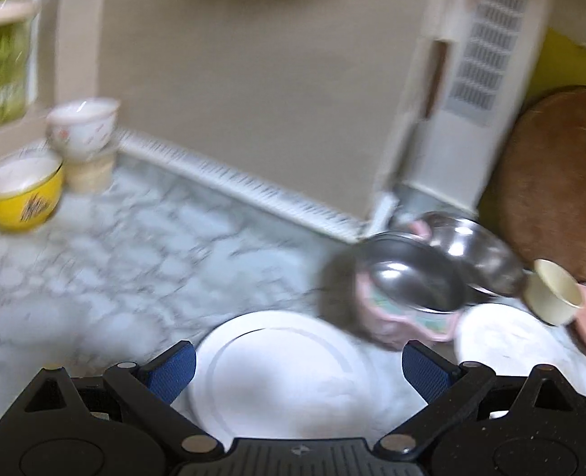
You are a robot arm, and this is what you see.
depth diff pixel (199,298) - the small white plate @ (281,369): 54 millimetres
the yellow cup @ (20,197) depth: 302 millimetres
the large white plate @ (506,341) distance from viewpoint: 355 millimetres
the steel bowl @ (470,244) range from camera: 493 millimetres
estimated depth of the cream cup @ (553,294): 391 millimetres
